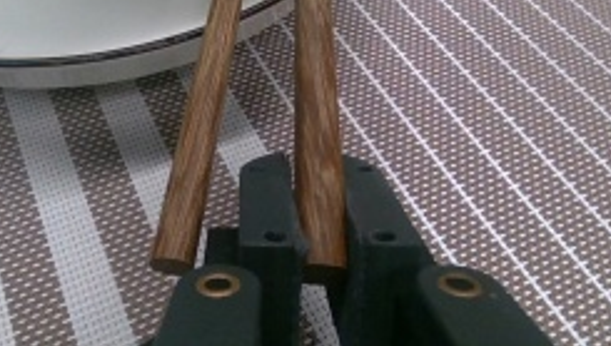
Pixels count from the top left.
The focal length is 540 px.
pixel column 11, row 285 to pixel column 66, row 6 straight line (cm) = 8
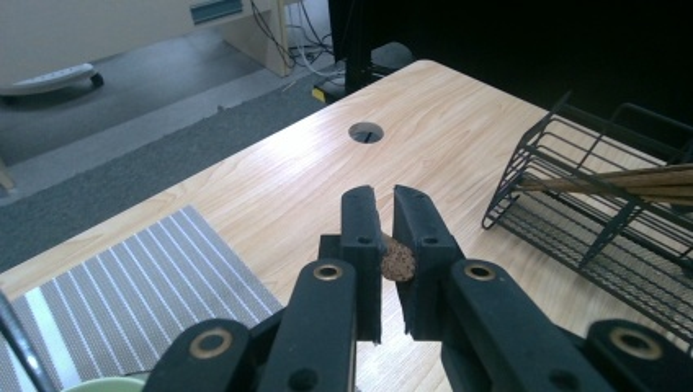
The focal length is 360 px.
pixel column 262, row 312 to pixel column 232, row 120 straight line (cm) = 136
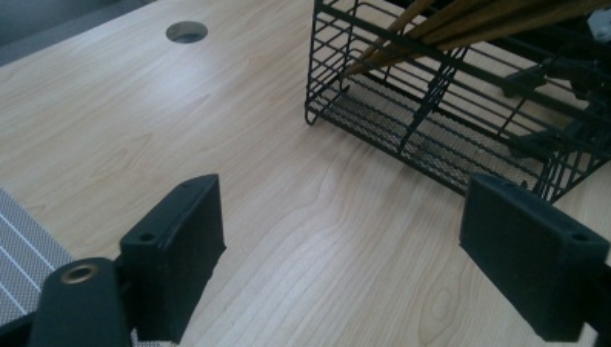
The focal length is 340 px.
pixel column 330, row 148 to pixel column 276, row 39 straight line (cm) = 19
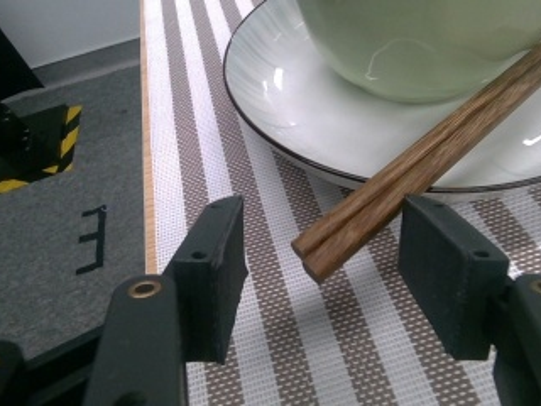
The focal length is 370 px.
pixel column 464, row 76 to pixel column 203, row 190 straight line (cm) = 12
